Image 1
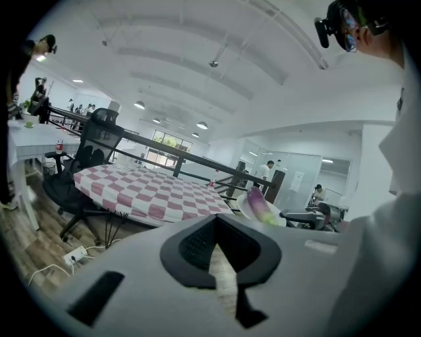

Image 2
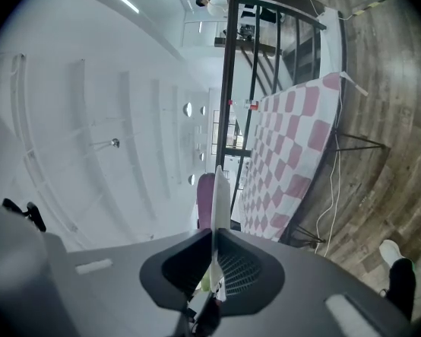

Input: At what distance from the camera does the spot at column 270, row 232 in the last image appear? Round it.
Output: It's about 0.5m away.
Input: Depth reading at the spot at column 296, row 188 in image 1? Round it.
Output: Depth: 2.9m.
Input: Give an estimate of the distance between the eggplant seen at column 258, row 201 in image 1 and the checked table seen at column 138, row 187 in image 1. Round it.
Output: They're about 0.7m apart.
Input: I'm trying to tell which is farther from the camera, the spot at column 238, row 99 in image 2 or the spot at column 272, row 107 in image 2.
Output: the spot at column 238, row 99 in image 2
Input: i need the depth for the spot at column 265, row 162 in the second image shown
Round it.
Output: About 0.6m.
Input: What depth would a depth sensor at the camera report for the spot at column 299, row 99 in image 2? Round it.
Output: It's roughly 0.3m from the lens.
